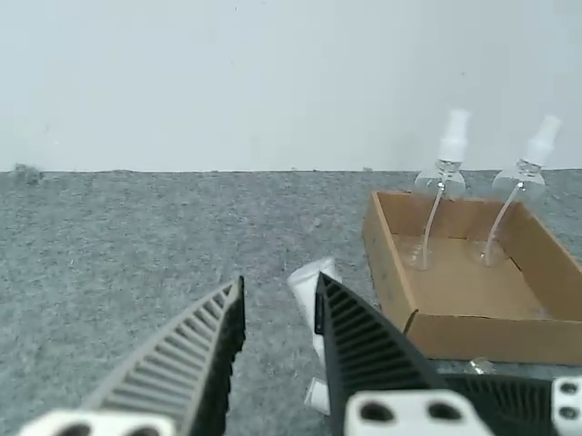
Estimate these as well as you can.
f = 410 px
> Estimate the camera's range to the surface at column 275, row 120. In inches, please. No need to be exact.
About 19 inches
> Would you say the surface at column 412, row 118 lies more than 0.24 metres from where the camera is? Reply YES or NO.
YES
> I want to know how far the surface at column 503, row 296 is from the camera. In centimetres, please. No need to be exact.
About 38 centimetres
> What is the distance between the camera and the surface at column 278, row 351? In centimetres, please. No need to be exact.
About 31 centimetres
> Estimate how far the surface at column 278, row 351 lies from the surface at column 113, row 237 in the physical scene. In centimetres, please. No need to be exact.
About 20 centimetres
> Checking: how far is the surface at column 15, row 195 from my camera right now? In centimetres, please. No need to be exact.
About 44 centimetres
